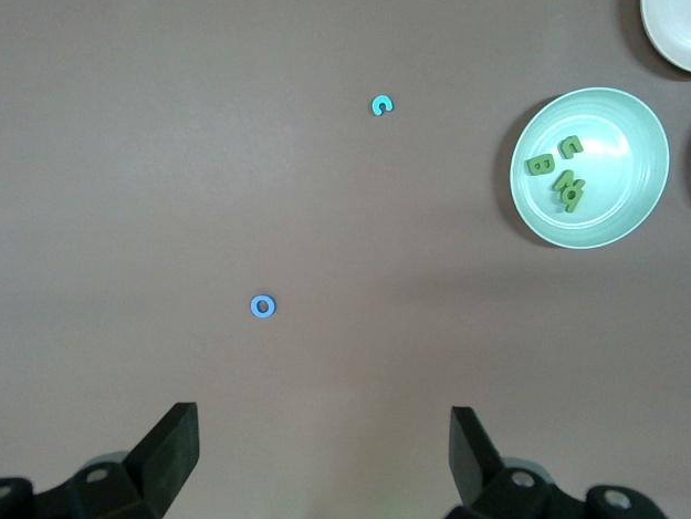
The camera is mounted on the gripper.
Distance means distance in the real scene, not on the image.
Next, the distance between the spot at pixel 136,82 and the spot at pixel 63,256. 260 millimetres
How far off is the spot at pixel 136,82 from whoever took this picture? 552 millimetres
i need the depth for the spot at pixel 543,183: 555 millimetres
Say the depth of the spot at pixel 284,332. 612 millimetres
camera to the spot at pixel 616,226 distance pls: 556 millimetres
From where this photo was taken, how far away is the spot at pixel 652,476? 639 millimetres
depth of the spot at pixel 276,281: 598 millimetres
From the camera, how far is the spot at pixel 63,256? 600 millimetres
